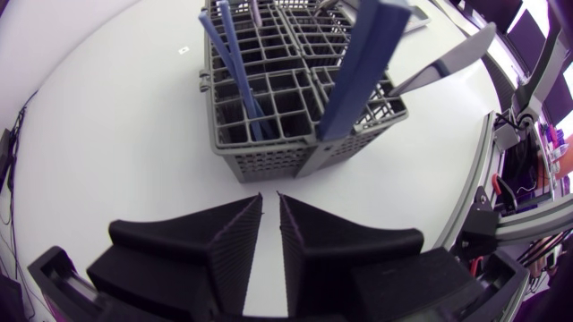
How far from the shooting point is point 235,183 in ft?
0.747

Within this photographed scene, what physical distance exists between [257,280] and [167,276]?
0.653ft

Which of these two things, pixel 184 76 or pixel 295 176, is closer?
pixel 295 176

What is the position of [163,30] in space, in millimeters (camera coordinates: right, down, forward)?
(-236, -237, 320)

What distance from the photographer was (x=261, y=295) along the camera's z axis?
18.3 cm

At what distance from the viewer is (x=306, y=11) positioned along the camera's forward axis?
20.0 cm

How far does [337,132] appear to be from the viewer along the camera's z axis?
13.9 cm

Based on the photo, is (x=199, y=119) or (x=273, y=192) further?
(x=199, y=119)

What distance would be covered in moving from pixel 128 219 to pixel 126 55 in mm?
313

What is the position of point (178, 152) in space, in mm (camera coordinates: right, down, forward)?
(-126, 9, 236)

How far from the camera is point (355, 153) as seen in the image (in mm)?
233

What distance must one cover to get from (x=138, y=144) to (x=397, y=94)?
320 mm

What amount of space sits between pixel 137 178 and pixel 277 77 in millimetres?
217

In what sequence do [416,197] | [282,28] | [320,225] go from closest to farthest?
[320,225], [282,28], [416,197]

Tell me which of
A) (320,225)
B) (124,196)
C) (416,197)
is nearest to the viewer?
(320,225)

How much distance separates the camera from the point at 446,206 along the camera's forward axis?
0.761ft

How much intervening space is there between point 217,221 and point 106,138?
30.3 cm

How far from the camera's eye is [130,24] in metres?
0.334

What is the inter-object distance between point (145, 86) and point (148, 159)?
129mm

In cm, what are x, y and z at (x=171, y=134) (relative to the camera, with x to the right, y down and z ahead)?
(-14.2, -1.5, 24.3)

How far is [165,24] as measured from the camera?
12.92 inches

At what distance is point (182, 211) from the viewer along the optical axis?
21.0 cm

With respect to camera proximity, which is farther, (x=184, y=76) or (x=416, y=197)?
(x=184, y=76)
